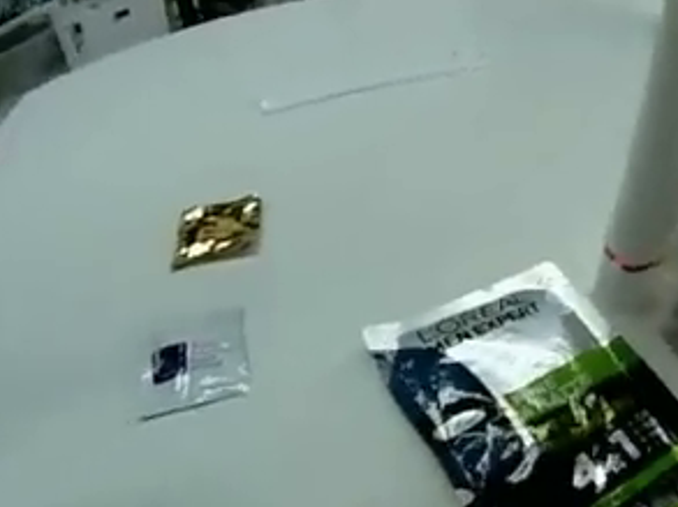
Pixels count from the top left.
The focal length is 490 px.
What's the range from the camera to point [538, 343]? roughly 22.5 cm
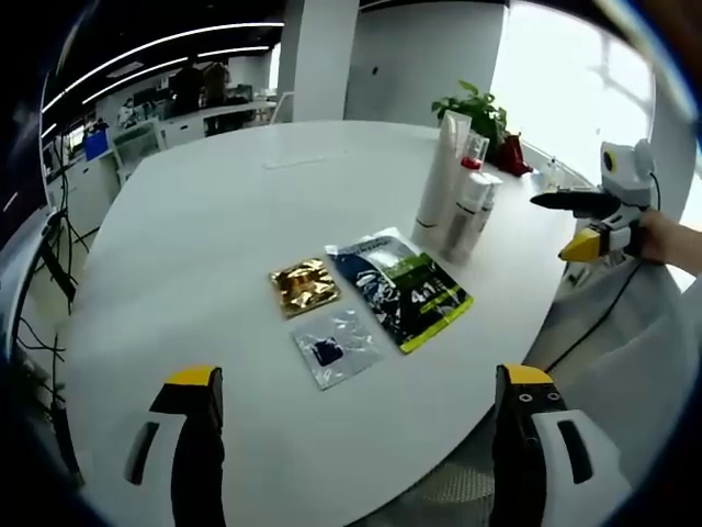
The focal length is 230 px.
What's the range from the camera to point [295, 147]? roughly 62.3 cm
